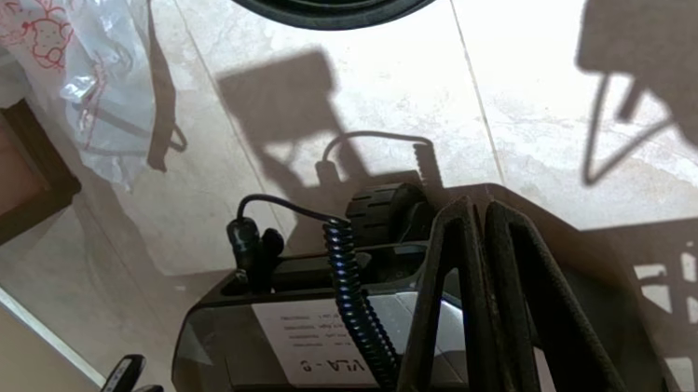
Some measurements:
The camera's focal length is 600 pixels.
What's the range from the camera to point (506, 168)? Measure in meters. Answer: 0.637
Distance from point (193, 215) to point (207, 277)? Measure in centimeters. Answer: 10.3
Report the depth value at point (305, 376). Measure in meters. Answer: 0.536
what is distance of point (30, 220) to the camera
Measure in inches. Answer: 34.2
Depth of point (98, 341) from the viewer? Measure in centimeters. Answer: 109.9
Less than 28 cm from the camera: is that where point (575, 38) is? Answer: No.
